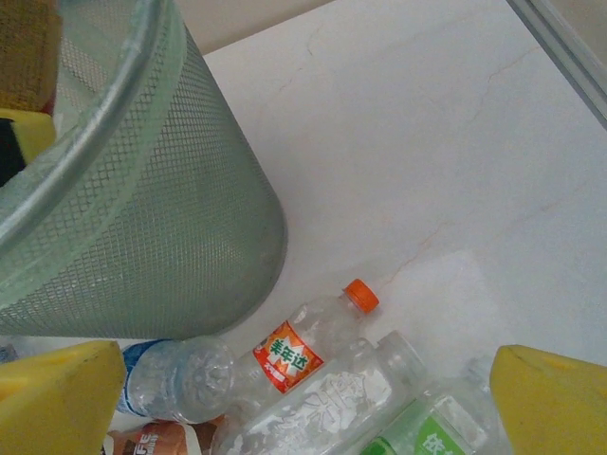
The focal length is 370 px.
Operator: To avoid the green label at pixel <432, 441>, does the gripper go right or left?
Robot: left
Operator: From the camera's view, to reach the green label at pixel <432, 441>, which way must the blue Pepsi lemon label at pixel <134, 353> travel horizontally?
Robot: right
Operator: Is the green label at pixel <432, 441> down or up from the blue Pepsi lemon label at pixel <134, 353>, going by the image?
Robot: down
